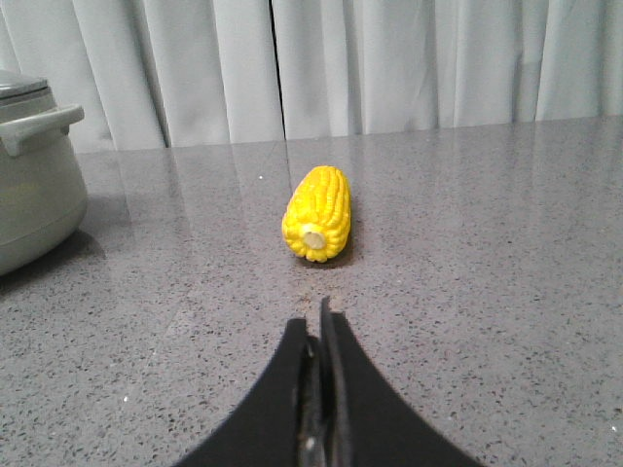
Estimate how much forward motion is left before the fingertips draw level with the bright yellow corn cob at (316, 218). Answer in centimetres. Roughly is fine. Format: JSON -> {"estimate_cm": 23}
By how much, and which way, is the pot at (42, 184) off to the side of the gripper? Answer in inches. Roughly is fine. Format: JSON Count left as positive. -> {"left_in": 8}
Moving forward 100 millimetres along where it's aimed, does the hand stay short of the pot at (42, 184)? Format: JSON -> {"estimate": true}
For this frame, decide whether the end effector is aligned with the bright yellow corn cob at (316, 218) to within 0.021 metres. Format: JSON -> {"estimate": false}
